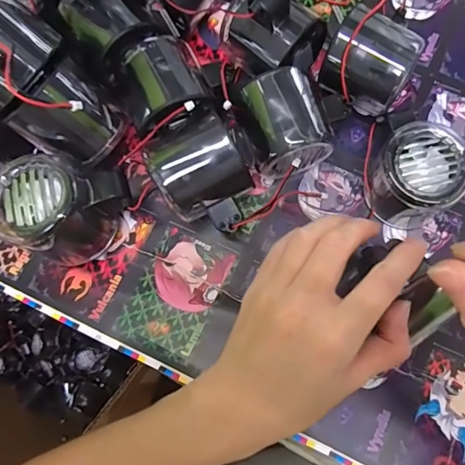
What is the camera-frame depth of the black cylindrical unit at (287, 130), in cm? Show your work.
Edge pixels: (270, 70), (300, 172)
Real size across the line of sight ~ 7.2 cm
Size in the image = sqrt((300 - 270)**2 + (172 - 70)**2) = 106 px
Focal length ~ 410 px
Depth = focal length * real size / size in the image = 410 * 7.2 / 106 = 27.8 cm
